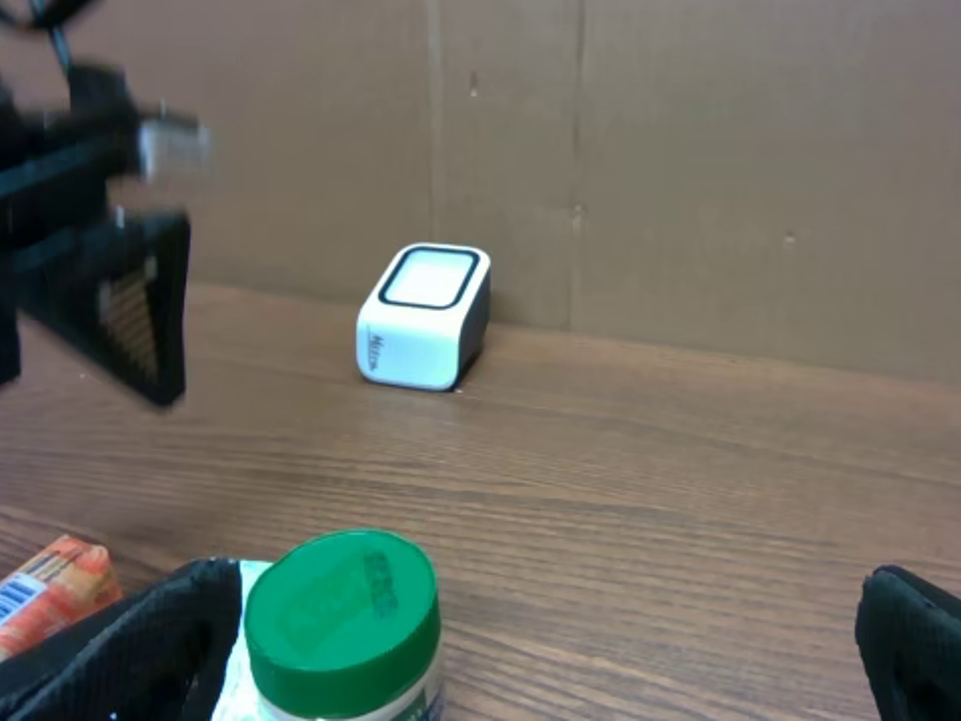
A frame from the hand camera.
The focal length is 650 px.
Along the gripper's forward direction, how far do the fingertips have left to the barcode at (17,591)?
4.9 in along the approach axis.
In which lateral direction, left or right, does the barcode at (17,591) sit relative to the gripper?
From what I can see, left.
